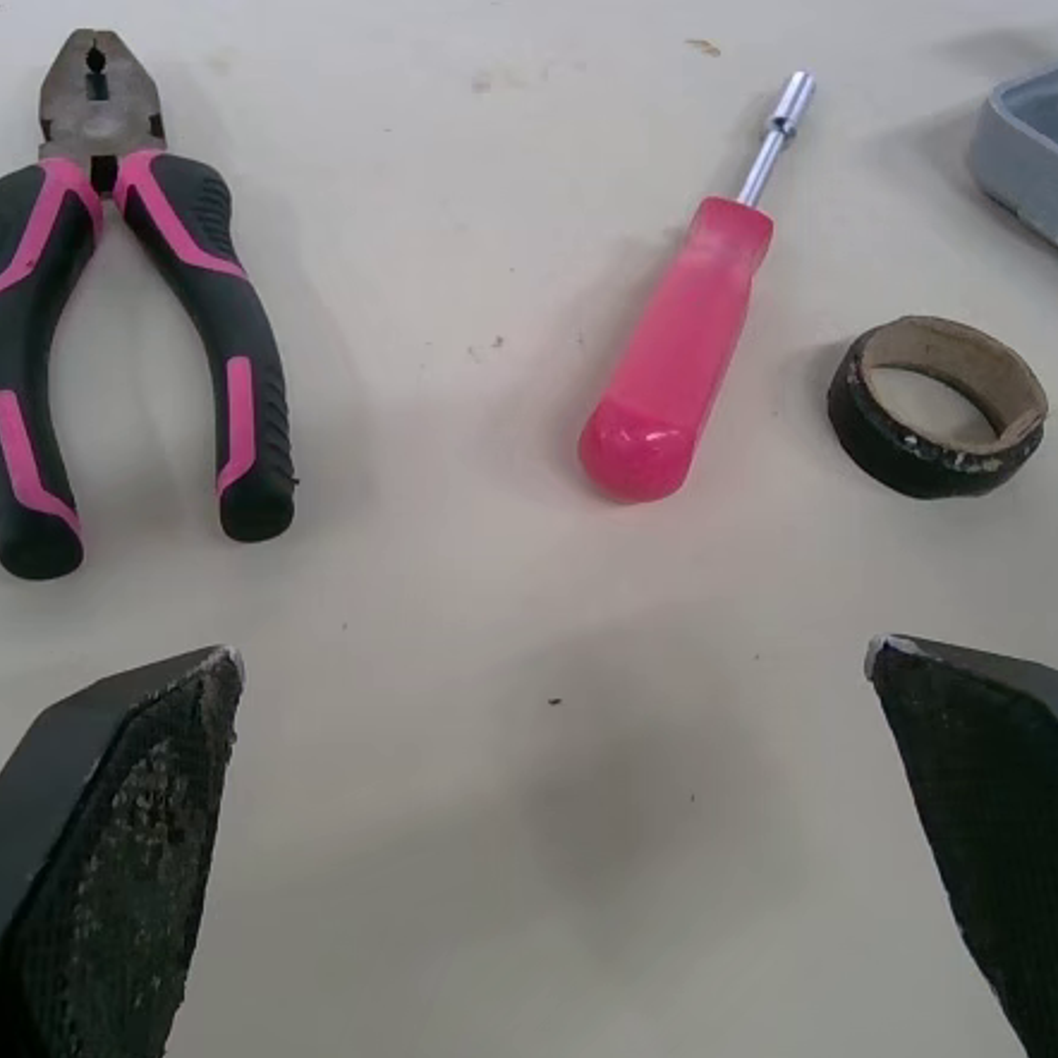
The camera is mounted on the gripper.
Operator: If you cut the photo in half but wanted to keep the black tape roll, which half would you keep, right or left?
Robot: right
Operator: If the photo were flipped horizontally, which side would the black tape roll be on, right or left?
Robot: left
